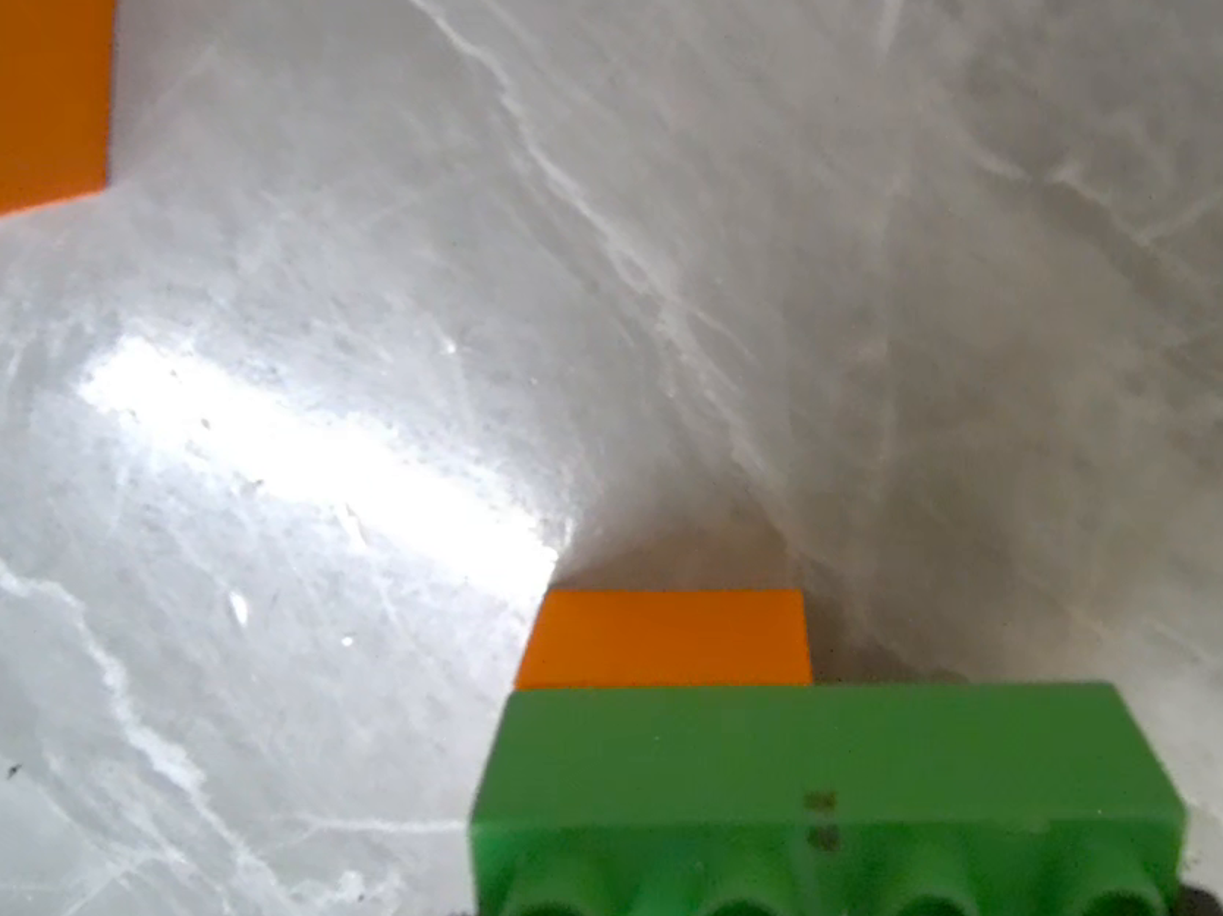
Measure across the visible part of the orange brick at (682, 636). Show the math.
Actual span ≈ 3.2 cm
Endpoints: (529, 639), (807, 634)
Span in the image = sqrt((807 - 529)^2 + (639 - 634)^2) = 278 px
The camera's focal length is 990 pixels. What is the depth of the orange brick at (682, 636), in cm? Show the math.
Distance = focal length * actual span / span in the image = 990 * 3.2 / 278 = 11.4 cm
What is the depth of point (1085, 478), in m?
0.12
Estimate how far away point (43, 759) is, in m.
0.13
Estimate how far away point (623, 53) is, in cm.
10.3
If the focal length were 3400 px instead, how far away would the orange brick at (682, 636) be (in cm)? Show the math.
Distance = focal length * actual span / span in the image = 3400 * 3.2 / 278 = 39.1 cm
